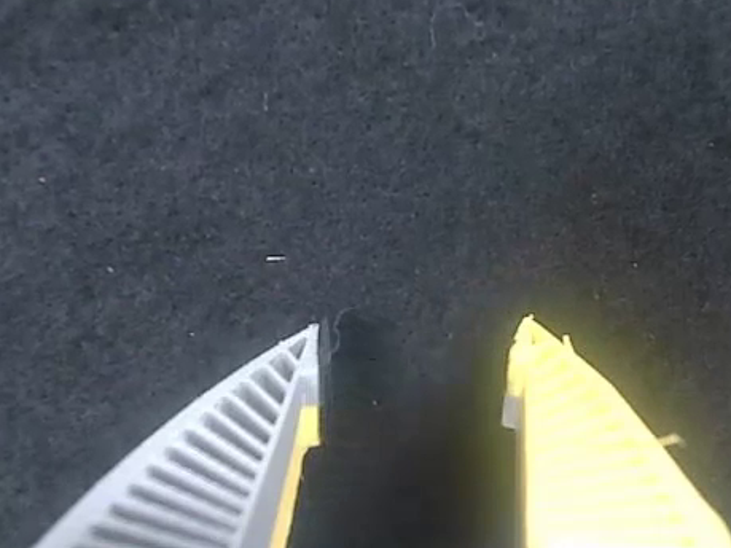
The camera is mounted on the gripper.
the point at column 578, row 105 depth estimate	0.13 m.
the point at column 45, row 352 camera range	0.12 m.
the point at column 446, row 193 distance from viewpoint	0.13 m.
